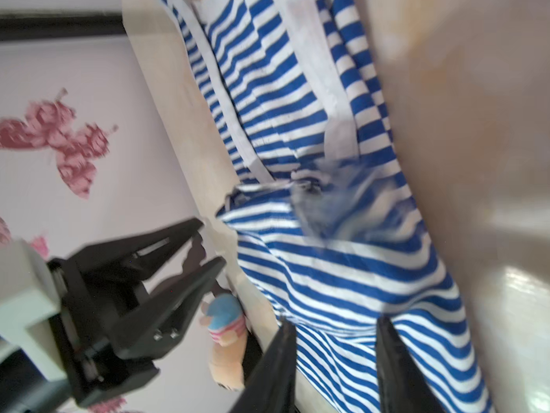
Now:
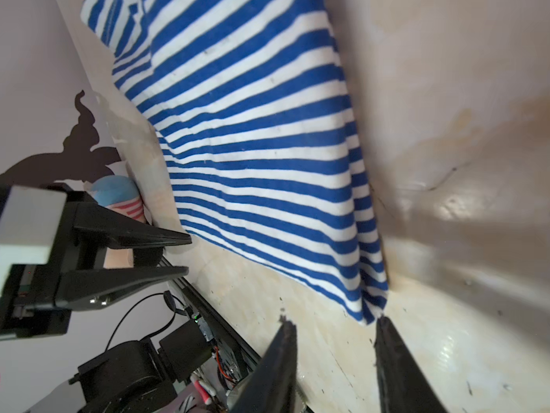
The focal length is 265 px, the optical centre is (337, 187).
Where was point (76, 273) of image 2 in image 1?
out of view
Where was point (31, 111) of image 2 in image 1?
hidden
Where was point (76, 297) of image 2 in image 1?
out of view
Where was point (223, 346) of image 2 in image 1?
out of view
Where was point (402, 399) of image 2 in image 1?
on the gripper
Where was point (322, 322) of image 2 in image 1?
out of view
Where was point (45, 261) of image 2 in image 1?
out of view
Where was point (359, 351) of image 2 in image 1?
out of view
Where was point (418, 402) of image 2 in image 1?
on the gripper
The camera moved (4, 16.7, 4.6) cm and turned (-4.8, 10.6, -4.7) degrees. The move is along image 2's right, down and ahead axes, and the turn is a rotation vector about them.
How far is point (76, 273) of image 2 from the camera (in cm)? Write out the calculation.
Match in image 1: out of view, so can't triangulate
Depth ≈ 19.9 cm
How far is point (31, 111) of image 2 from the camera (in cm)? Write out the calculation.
Match in image 1: hidden, so can't triangulate
Depth ≈ 47.5 cm
